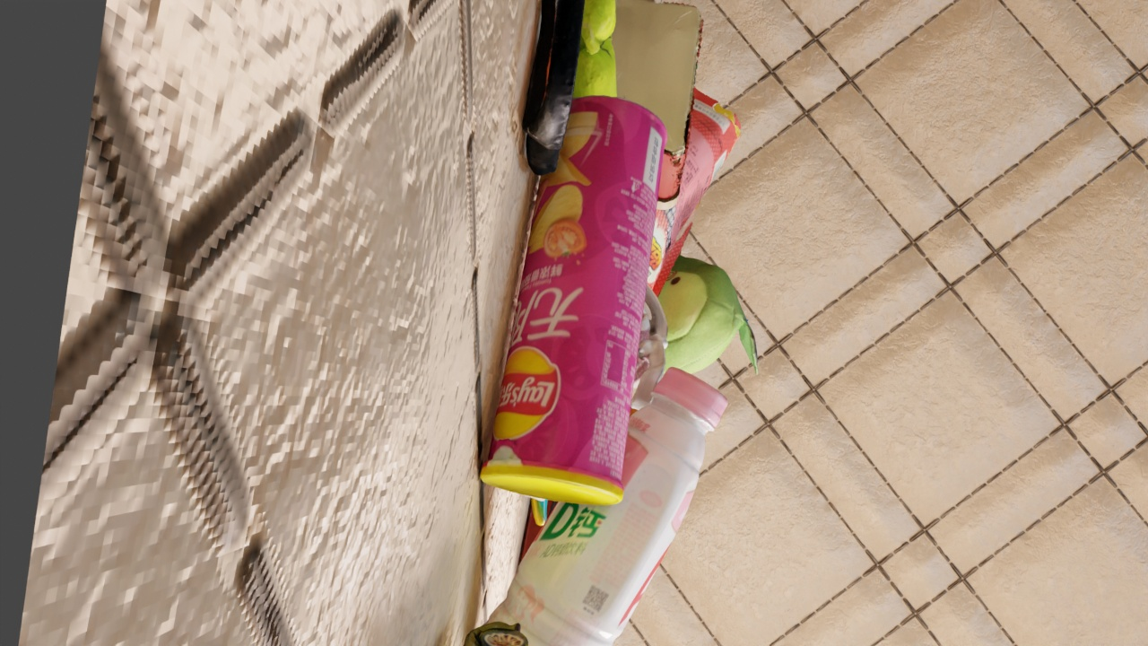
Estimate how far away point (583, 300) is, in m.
0.41
